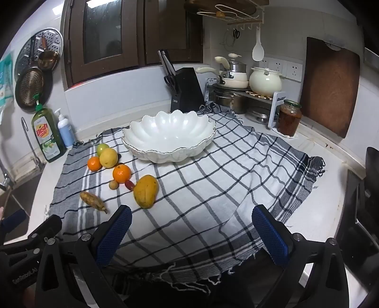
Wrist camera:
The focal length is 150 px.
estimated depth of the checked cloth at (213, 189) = 31 centimetres
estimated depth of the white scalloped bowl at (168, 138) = 48 centimetres
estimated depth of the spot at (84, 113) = 50 centimetres
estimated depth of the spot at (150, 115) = 69 centimetres
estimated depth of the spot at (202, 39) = 64 centimetres
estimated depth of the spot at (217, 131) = 53 centimetres
